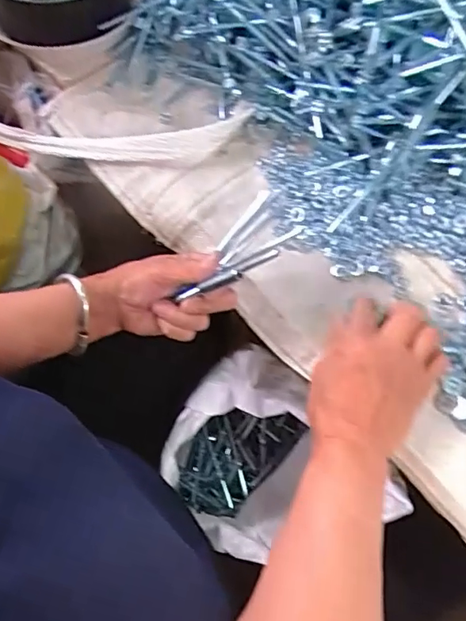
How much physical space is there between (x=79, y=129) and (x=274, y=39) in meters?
0.234

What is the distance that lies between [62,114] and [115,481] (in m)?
0.426

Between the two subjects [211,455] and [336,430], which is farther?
[211,455]

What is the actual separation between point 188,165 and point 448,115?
278 millimetres

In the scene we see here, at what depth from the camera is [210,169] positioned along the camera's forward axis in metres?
0.555

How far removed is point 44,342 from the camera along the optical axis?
1.532 feet

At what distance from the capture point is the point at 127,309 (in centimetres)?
48.5

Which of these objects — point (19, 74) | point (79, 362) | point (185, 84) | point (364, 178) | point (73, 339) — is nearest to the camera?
point (73, 339)

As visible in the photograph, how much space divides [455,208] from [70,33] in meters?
0.437

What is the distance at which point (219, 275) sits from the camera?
444 millimetres

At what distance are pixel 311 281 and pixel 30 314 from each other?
265 mm

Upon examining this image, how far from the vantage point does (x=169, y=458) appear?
59.6 centimetres

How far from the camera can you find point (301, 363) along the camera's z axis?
491 mm

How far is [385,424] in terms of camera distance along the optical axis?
0.434 metres

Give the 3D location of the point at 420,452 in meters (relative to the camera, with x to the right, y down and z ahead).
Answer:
(0.154, 0.117, 0.444)

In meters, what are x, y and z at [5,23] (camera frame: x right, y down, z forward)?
(-0.259, -0.328, 0.575)

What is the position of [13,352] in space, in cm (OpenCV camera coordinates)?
(-19.9, 3.8, 46.1)

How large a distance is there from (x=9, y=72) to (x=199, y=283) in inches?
22.06

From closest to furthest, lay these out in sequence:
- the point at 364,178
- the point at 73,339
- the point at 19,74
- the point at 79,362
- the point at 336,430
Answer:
1. the point at 336,430
2. the point at 73,339
3. the point at 364,178
4. the point at 79,362
5. the point at 19,74

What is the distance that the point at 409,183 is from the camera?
0.546m

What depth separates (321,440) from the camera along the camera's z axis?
41.3 cm

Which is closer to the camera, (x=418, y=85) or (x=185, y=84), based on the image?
(x=418, y=85)
